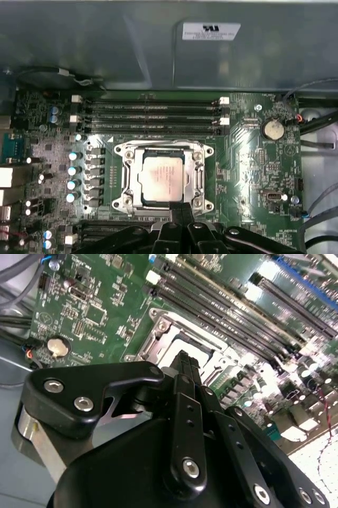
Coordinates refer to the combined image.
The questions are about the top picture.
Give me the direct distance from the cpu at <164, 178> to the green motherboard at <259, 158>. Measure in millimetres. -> Around 100mm, point to point.
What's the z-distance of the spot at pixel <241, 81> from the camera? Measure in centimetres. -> Its depth is about 19.8cm.
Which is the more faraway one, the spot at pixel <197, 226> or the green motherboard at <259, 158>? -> The green motherboard at <259, 158> is deeper.
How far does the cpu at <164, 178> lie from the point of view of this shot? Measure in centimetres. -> It's roughly 20.7cm from the lens.
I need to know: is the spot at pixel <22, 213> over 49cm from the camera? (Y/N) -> N
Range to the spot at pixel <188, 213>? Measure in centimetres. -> Somewhere near 13.8cm.
